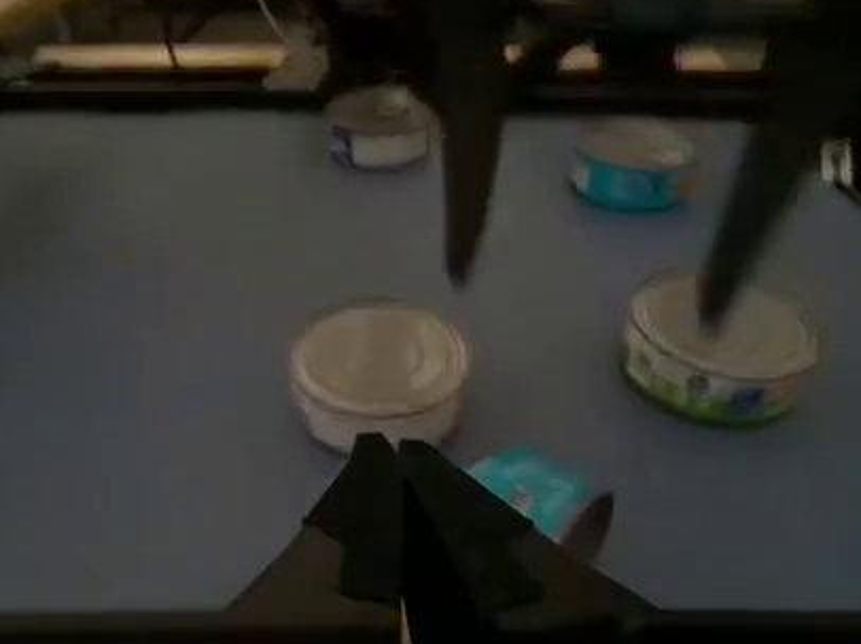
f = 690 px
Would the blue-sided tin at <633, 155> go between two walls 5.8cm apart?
No
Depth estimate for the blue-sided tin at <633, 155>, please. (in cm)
Approx. 46.2cm
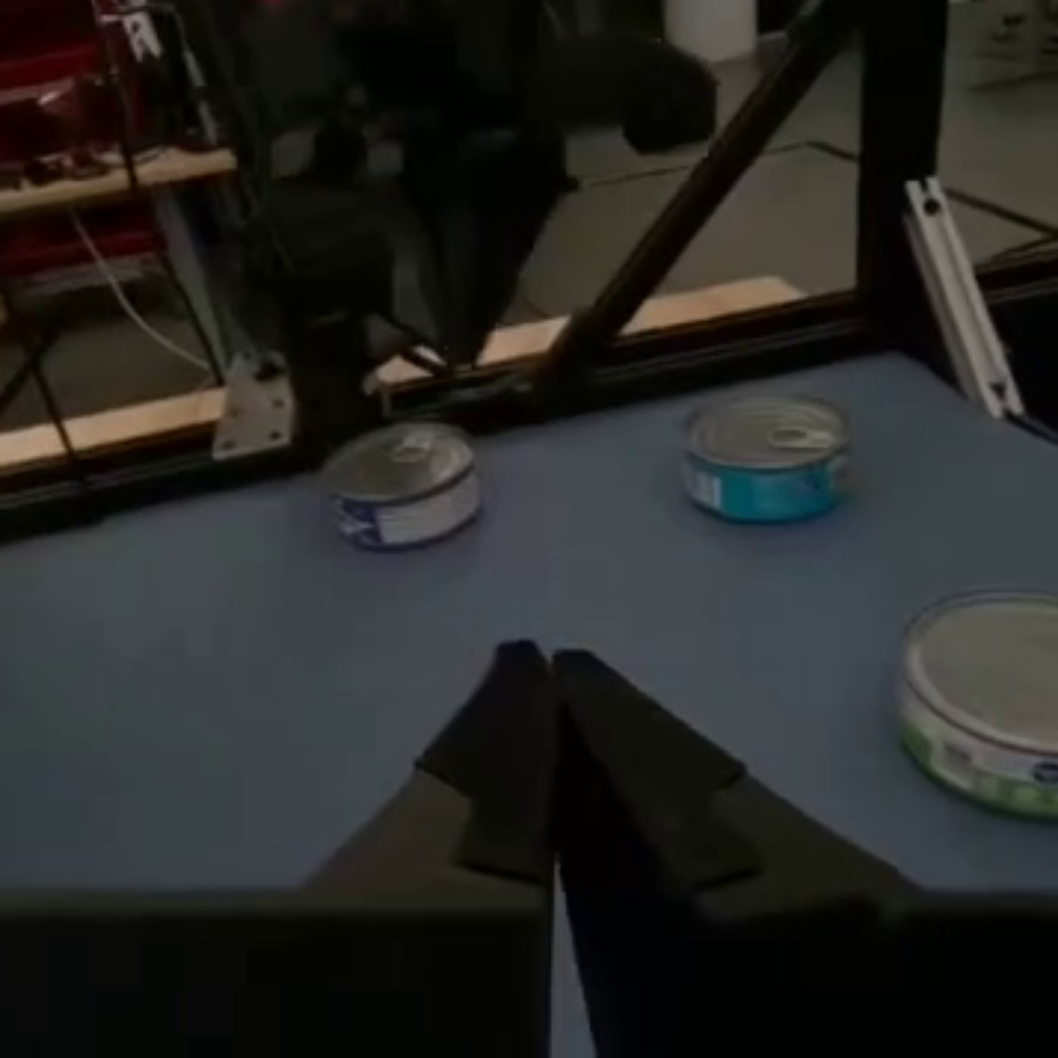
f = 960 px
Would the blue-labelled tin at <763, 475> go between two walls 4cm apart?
No
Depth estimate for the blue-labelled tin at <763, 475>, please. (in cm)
Approx. 46.5cm
